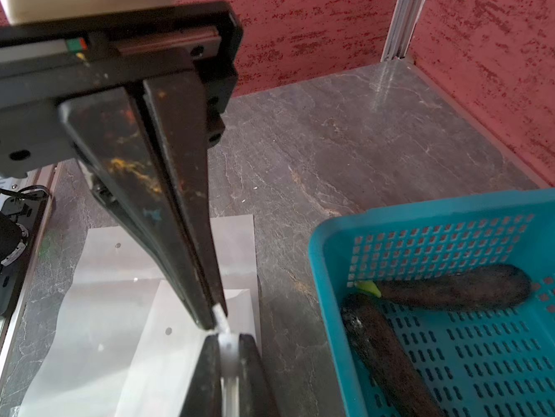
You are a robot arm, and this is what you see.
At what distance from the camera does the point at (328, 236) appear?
10.6 inches
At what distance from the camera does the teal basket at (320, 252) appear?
10.2 inches
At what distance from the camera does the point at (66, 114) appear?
2.7 inches
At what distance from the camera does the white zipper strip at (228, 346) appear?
3.5 inches
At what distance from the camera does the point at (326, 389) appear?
11.7 inches
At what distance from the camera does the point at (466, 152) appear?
18.7 inches
